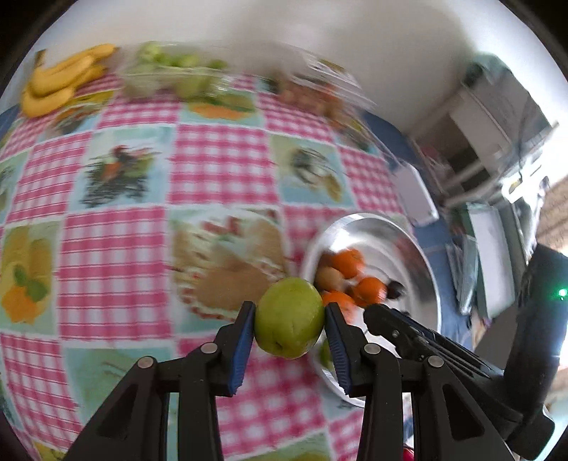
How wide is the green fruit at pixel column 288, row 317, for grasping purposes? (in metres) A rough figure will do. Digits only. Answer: 0.04
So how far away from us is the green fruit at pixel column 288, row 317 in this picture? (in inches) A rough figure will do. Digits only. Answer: 4
